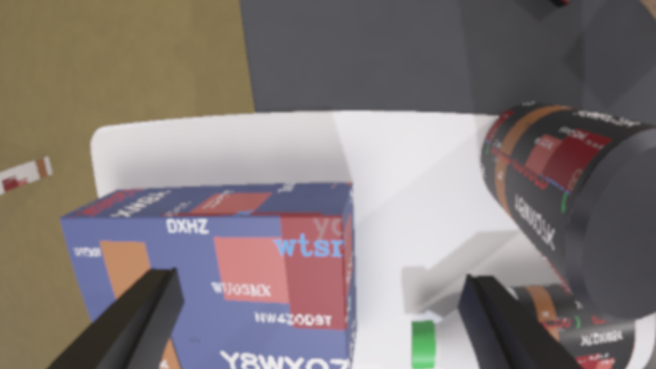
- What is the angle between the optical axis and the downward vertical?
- ~17°
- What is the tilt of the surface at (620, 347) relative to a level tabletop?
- ~16°
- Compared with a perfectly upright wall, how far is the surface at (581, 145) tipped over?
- ~0°
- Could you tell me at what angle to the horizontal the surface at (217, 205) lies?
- ~90°
